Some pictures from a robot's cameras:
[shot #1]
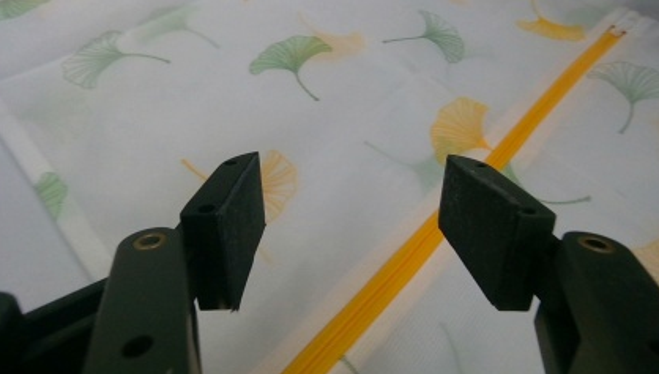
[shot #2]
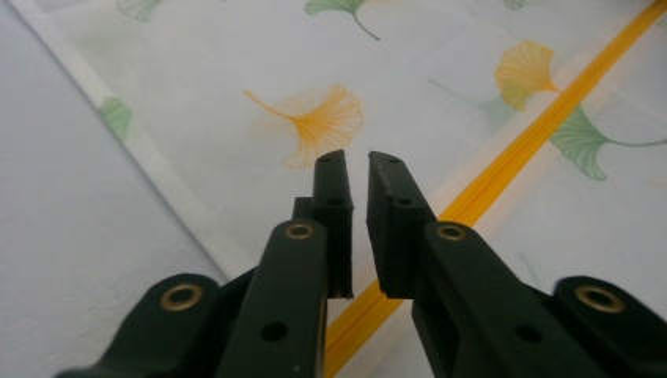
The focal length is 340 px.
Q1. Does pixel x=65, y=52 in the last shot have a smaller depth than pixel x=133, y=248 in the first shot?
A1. no

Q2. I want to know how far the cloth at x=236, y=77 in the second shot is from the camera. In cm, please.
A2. 18.0 centimeters

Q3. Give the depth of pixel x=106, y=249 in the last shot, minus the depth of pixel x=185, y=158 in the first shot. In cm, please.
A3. -4.7 centimeters

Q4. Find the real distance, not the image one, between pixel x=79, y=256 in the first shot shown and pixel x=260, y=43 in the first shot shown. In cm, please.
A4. 16.5 centimeters

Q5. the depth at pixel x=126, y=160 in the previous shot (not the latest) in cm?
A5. 18.0 centimeters

